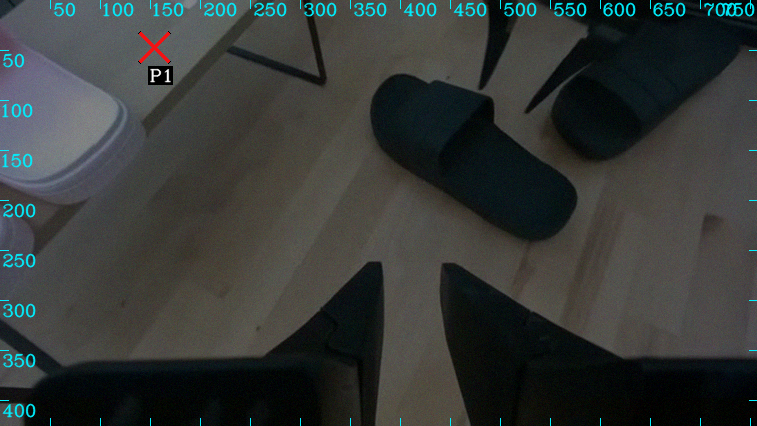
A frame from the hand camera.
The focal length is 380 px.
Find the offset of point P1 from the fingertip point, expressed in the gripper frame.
19.3 centimetres left, 7.9 centimetres up and 23.5 centimetres forward

